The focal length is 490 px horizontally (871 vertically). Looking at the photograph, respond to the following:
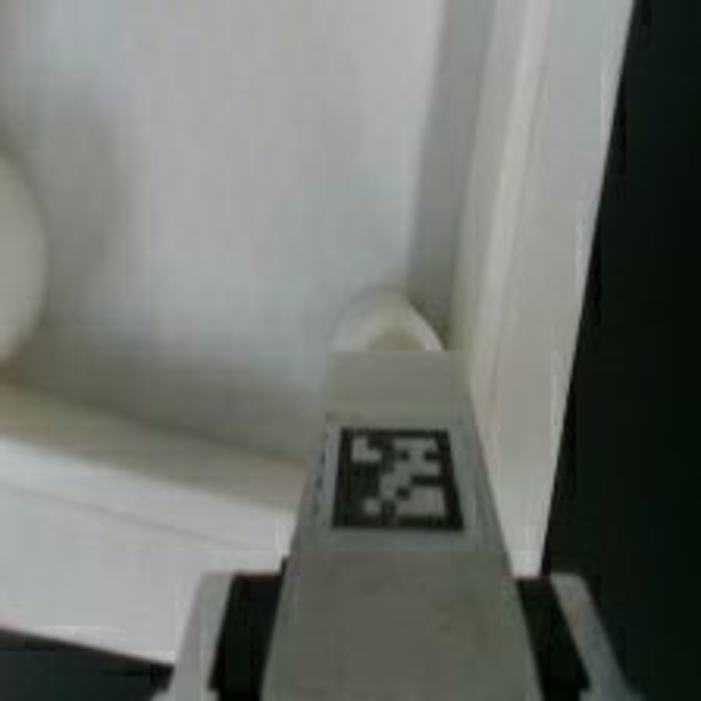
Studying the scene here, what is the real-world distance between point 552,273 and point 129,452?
0.12 meters

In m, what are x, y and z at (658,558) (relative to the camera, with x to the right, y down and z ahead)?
(0.107, 0.042, 0.175)

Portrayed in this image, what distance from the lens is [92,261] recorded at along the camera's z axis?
145 mm

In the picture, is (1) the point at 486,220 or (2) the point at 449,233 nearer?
(1) the point at 486,220

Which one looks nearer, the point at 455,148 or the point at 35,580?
the point at 35,580

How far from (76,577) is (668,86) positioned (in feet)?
0.63

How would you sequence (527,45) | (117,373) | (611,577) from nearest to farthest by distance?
(527,45)
(117,373)
(611,577)

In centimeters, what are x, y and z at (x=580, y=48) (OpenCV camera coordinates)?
(5.7, -4.3, 12.7)

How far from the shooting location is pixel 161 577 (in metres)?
0.13

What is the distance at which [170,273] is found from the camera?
147mm

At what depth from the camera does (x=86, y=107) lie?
5.53 inches

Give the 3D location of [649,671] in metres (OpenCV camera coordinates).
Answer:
(0.106, 0.066, 0.179)

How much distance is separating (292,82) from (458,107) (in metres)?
0.05

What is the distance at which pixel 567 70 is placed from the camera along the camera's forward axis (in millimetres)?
127

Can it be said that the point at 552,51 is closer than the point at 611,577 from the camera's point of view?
Yes

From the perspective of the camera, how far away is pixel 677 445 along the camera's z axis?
0.17 m

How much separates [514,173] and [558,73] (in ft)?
0.06

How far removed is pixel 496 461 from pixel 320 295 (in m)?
0.06

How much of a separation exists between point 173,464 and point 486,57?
112 millimetres

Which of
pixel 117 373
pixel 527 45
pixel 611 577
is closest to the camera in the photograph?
pixel 527 45

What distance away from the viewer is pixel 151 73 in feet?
0.46

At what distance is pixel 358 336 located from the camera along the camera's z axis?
129 millimetres

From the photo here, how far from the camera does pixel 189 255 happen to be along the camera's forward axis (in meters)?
0.15
